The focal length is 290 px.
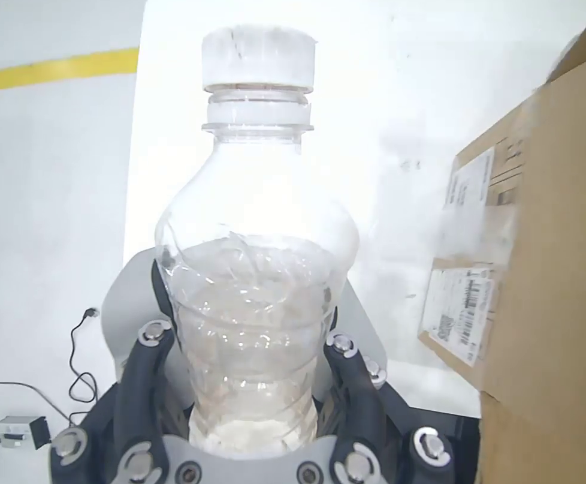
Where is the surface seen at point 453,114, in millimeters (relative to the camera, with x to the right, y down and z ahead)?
(199, -158, 393)

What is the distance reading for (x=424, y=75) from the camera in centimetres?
39.8

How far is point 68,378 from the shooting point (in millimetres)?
1052

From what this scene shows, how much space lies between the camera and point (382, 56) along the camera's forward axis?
40.3 cm

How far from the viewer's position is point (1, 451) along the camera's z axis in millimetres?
1069

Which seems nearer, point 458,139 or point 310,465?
point 310,465

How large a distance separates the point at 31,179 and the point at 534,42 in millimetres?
1622

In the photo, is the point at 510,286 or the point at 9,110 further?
the point at 9,110

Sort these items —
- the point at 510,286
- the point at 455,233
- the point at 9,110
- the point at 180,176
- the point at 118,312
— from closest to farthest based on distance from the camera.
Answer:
the point at 118,312 < the point at 510,286 < the point at 455,233 < the point at 180,176 < the point at 9,110

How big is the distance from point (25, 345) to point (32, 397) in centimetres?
25.3

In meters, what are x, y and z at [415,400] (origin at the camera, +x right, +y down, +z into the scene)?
(0.166, 0.212, 0.382)

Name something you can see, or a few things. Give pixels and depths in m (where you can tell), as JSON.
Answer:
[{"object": "clear bottle", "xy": [251, 289]}, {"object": "desk", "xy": [388, 104], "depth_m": 0.401}, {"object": "cardboard box", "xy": [568, 253]}]

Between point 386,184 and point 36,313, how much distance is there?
148.5 centimetres

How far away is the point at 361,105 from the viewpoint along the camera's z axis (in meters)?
0.404

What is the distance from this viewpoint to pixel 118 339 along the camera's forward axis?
92 mm

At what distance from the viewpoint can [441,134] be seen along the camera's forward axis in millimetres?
394

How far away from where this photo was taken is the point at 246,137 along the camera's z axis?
3.47 inches

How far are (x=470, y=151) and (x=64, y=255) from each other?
54.52 inches
